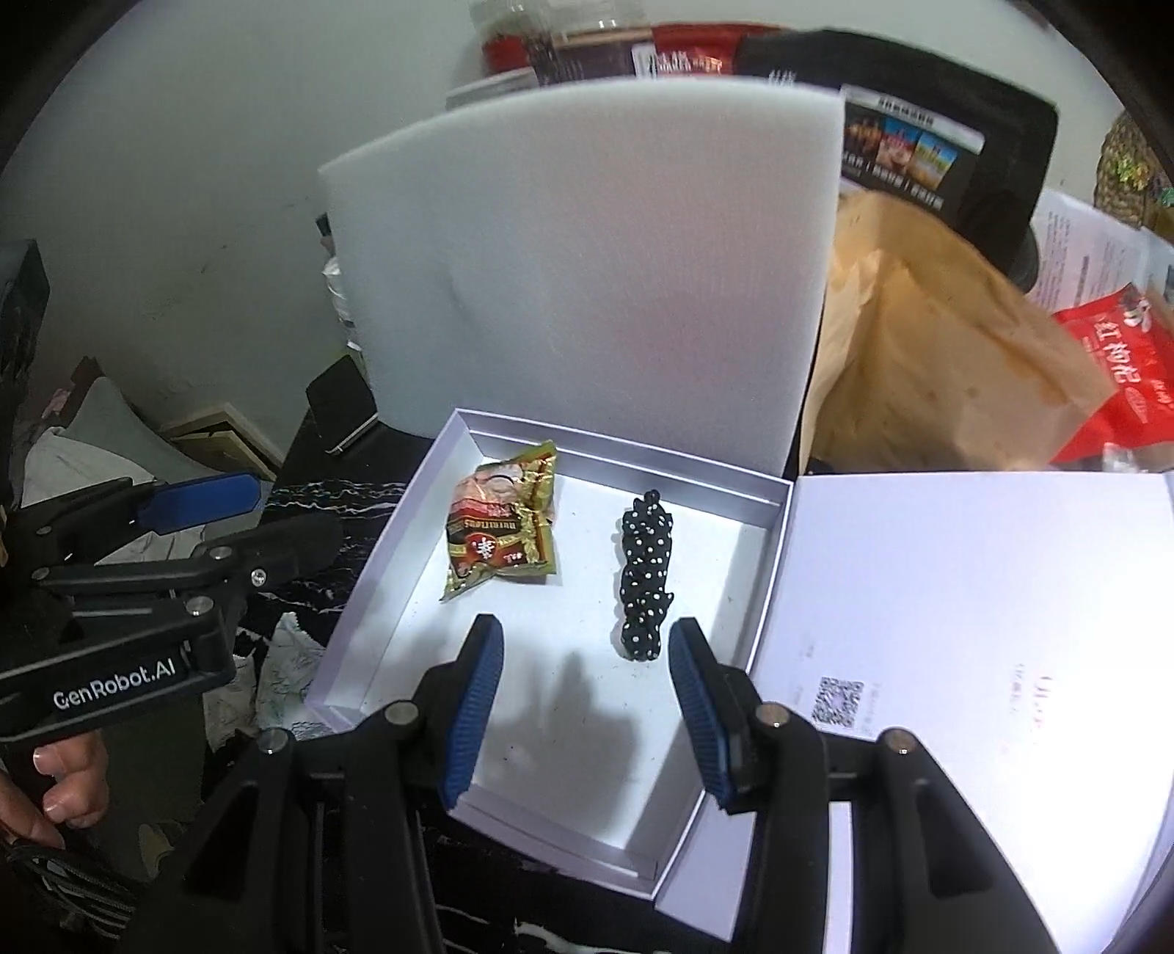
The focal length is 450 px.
The distance between the lens and the brown paper bag is 14.8cm.
The span of the polka-dot cloth roll from edge to edge is 2.7cm.
In camera coordinates, the qr code has a depth of 15.2cm.
Along the camera's viewing axis, the polka-dot cloth roll is 25.7cm out.
